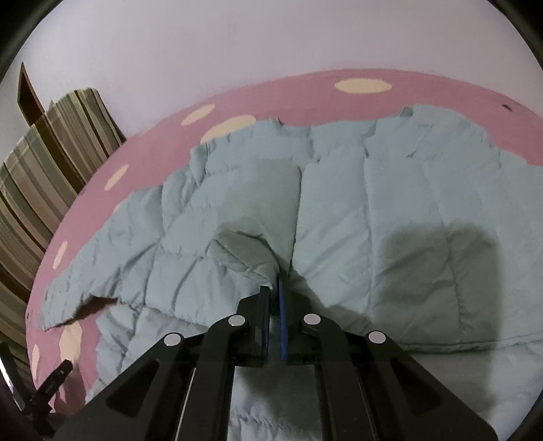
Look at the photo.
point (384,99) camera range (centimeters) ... 24.3
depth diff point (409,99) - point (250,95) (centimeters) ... -19.2
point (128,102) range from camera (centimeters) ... 69.9
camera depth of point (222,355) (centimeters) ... 6.0
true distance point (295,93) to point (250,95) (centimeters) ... 13.3
